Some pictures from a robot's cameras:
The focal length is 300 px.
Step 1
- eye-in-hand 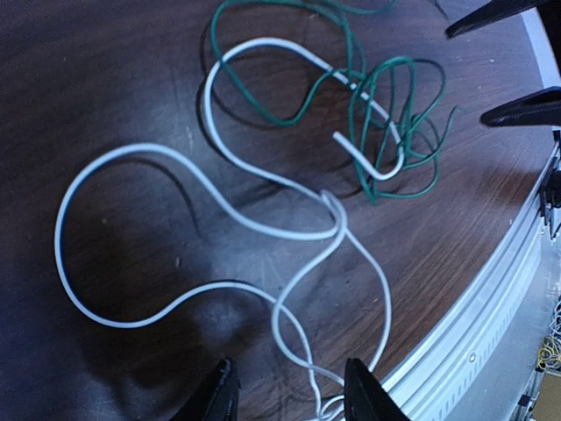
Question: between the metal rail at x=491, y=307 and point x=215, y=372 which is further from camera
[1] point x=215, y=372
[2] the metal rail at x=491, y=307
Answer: 2

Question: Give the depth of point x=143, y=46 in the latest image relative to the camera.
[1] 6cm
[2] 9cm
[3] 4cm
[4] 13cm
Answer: 2

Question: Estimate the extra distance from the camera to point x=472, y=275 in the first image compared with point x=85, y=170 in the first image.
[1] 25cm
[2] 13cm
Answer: 2

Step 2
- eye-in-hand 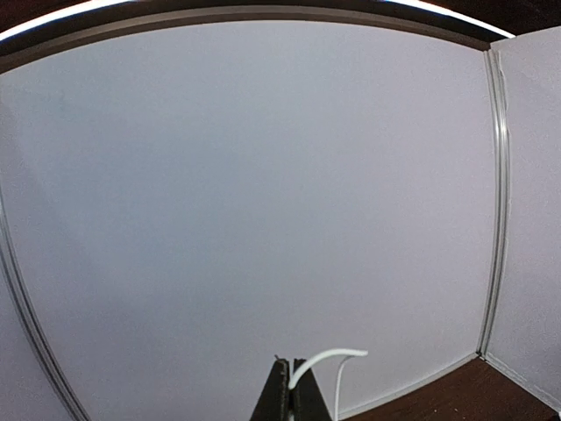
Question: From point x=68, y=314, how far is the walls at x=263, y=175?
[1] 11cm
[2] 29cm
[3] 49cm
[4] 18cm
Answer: 3

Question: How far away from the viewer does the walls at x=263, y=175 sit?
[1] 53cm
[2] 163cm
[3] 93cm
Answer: 1

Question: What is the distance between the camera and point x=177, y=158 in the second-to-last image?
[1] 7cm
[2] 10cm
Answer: 2

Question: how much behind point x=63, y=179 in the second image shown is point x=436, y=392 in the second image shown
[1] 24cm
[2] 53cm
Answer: 1

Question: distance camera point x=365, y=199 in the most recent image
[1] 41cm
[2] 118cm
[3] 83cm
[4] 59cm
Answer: 4

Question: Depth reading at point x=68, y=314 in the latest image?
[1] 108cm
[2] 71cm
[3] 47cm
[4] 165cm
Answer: 3

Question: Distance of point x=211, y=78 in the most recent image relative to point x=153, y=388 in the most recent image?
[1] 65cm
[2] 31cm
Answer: 1

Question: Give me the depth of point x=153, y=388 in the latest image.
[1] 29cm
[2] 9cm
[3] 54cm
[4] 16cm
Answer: 3

